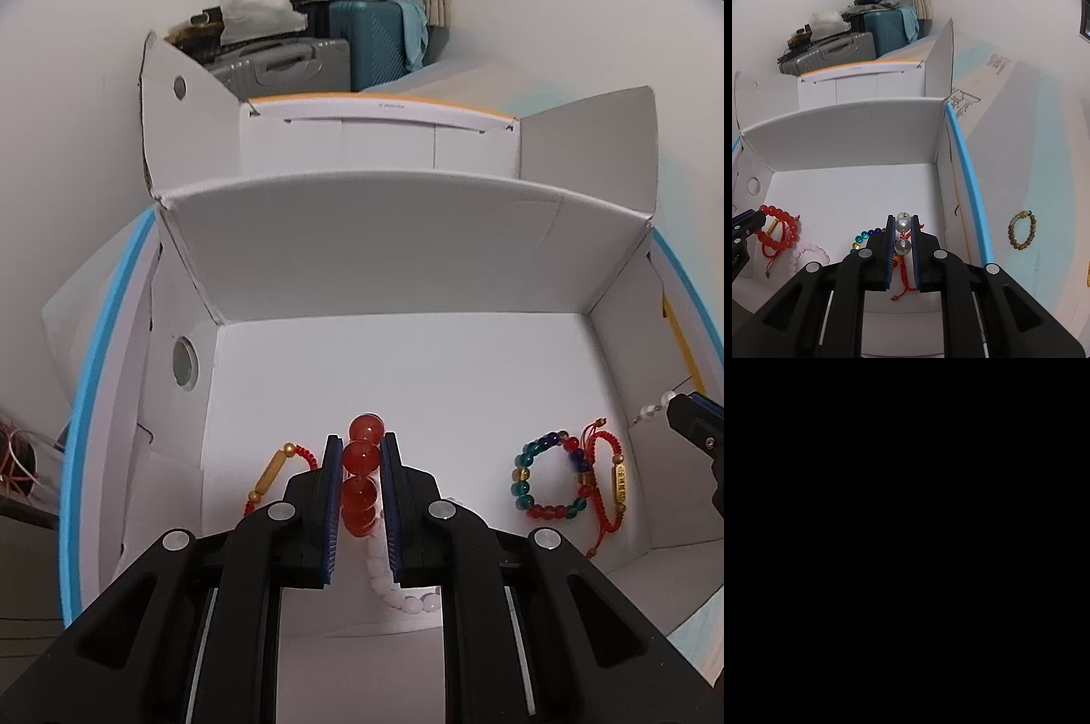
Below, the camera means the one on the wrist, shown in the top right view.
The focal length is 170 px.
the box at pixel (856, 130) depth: 0.21 metres
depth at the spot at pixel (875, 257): 0.08 metres
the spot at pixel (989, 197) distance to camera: 0.24 metres
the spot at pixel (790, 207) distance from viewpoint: 0.23 metres
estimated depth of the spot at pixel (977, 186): 0.12 metres
